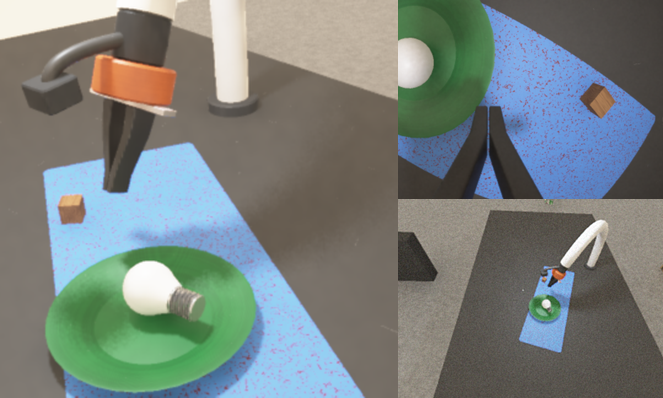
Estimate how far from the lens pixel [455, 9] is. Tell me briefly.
Close to 15.6 cm.
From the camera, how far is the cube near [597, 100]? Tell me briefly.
Roughly 19.8 cm from the viewpoint.
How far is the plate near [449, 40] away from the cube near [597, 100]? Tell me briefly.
~17.6 cm
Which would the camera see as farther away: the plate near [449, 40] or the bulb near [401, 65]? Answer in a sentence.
The plate is further away.
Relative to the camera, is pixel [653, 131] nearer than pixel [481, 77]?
No
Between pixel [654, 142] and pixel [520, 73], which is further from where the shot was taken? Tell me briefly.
Pixel [654, 142], I'd say.
